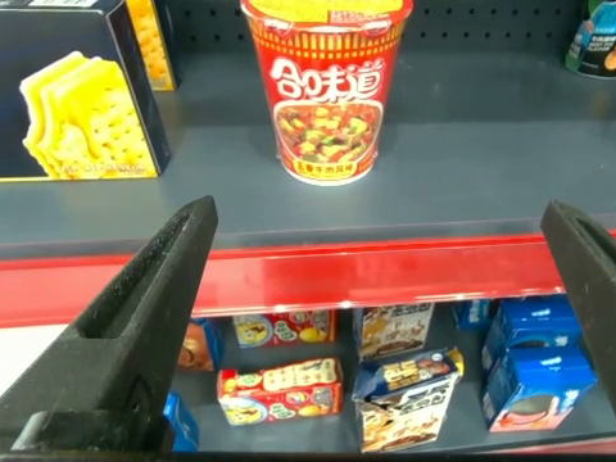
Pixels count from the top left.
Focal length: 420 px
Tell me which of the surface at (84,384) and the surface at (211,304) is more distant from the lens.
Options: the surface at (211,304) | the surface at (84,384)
the surface at (211,304)
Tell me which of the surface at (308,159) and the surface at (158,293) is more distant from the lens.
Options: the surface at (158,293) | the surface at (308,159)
the surface at (308,159)
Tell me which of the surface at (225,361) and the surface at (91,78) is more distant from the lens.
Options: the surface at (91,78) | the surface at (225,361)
the surface at (225,361)
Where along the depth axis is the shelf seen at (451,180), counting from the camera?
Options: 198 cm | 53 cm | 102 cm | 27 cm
27 cm
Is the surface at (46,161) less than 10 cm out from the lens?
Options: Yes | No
No
